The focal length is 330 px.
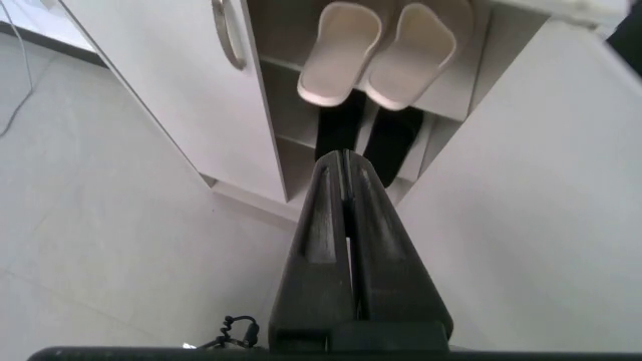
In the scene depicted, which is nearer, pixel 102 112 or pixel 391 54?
pixel 391 54

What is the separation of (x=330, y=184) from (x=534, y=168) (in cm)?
29.4

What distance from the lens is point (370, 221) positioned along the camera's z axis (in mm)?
95

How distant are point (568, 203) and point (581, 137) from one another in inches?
2.56

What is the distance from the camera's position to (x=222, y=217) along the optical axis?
3.463 ft

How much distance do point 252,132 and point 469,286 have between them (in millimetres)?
440

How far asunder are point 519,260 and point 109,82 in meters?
1.377

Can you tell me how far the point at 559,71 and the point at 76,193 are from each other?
129.8 centimetres

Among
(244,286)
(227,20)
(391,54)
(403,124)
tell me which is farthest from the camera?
(244,286)

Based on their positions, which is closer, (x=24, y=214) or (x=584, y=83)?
(x=584, y=83)

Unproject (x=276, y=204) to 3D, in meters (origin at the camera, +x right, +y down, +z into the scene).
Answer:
(-0.135, 0.078, 1.042)

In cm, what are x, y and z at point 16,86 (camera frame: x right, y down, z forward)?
(-111.6, -34.2, 121.4)

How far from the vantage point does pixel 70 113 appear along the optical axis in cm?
117.7

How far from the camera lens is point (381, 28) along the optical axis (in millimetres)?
476

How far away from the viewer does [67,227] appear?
1.051 metres

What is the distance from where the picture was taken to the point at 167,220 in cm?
105.4

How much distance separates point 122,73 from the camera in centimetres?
55.0

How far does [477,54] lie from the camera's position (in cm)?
52.0

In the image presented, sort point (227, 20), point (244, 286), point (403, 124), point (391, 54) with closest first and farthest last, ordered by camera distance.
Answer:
point (227, 20) < point (391, 54) < point (403, 124) < point (244, 286)

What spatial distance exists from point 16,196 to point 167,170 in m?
0.497

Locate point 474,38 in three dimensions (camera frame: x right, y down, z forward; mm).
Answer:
(254, -229, 534)

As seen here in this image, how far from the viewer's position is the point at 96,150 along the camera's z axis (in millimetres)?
1131

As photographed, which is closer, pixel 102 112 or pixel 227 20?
pixel 227 20
